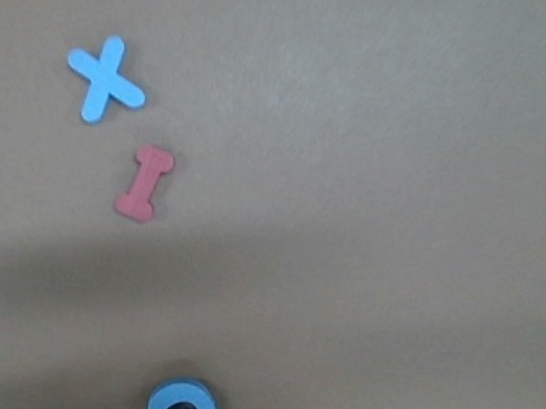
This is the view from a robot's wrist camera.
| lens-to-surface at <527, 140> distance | 12 in |
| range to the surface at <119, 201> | 11 in |
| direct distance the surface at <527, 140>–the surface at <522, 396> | 5 in |
